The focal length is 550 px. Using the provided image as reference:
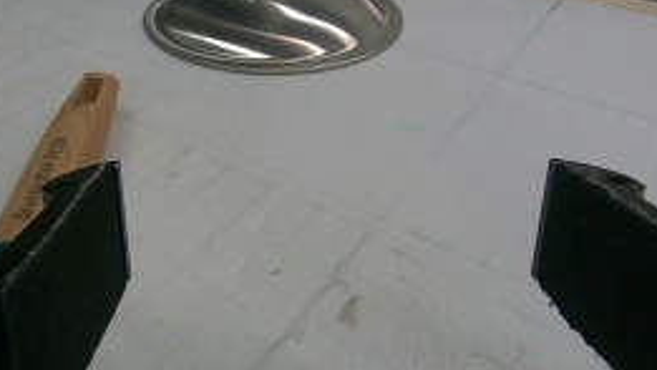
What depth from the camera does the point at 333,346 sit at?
14.7 centimetres

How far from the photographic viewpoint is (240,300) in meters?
0.156

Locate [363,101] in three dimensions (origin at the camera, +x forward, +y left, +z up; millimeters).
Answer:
(245, -15, 37)

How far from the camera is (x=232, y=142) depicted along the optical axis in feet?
0.705

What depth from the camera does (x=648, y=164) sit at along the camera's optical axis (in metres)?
0.221

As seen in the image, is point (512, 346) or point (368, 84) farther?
point (368, 84)

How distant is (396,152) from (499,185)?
0.129ft

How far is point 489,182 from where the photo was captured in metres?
0.206

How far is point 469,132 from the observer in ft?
0.757

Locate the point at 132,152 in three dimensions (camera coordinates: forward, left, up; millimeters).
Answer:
(206, 76, 13)

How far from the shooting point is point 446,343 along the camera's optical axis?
0.151 metres

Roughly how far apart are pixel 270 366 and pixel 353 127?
0.115 metres

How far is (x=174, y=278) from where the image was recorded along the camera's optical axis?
0.160m

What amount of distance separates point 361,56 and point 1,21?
0.206m

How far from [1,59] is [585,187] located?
27.2 cm

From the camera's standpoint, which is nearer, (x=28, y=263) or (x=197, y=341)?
(x=28, y=263)

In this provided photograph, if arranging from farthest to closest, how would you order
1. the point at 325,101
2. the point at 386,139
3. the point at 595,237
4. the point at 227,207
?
1. the point at 325,101
2. the point at 386,139
3. the point at 227,207
4. the point at 595,237

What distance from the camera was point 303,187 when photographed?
0.644 feet

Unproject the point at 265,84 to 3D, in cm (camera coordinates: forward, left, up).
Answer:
(25.1, 3.0, 4.7)

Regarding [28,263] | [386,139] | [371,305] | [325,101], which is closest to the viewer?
[28,263]

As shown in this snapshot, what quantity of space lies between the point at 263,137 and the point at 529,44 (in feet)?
0.546

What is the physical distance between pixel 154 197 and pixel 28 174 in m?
0.041

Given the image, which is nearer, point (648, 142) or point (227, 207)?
point (227, 207)
